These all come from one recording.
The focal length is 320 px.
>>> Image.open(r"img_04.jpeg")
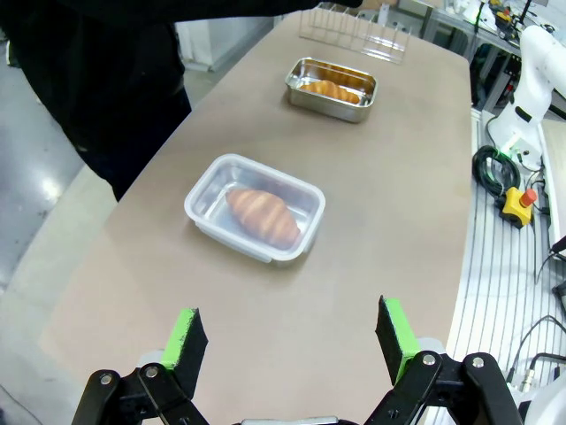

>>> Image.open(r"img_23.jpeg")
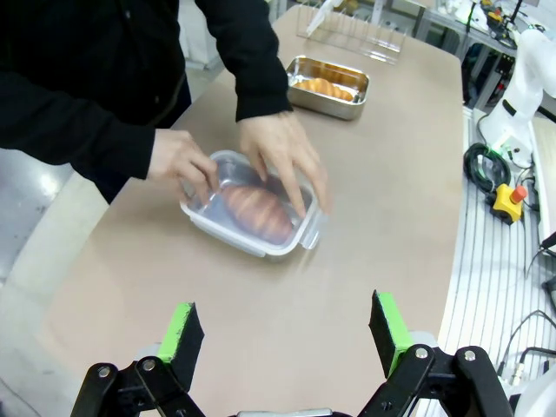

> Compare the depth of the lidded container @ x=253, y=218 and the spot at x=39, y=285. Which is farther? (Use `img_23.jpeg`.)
the spot at x=39, y=285
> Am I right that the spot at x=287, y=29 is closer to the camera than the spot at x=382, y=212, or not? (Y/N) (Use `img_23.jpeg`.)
N
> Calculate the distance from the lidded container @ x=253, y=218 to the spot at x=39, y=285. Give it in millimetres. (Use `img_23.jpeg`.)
1537 mm
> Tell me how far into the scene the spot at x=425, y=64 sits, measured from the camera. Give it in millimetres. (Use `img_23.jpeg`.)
796 mm
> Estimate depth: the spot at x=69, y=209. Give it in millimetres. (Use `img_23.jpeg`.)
1532 mm
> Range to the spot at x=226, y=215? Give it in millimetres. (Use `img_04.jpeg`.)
522 mm
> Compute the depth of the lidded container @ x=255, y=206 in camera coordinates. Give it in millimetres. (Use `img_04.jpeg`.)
479 mm
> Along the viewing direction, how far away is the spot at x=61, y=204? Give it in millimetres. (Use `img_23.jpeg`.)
1544 mm
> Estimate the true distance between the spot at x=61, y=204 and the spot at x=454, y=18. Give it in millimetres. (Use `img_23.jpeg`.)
2592 mm
